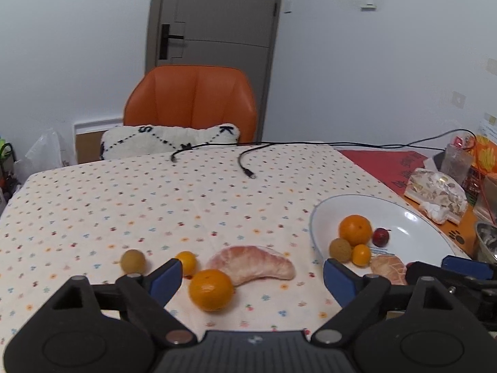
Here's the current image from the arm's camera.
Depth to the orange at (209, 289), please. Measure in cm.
20.1 centimeters
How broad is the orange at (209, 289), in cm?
3.7 centimeters
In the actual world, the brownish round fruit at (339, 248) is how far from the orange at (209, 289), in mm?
149 millimeters
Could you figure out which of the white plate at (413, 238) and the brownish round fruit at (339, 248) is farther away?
the white plate
